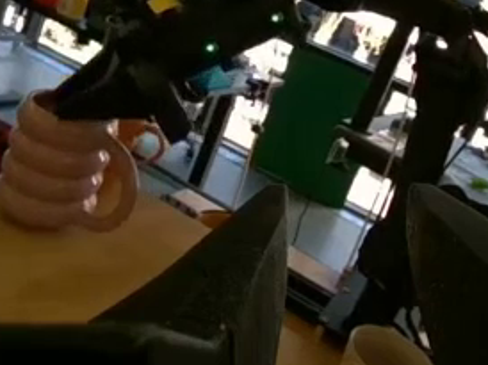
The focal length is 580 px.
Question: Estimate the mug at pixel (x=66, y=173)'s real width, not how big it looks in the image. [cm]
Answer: Approximately 11.7 centimetres.

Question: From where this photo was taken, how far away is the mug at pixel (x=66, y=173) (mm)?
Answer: Approximately 502 millimetres.

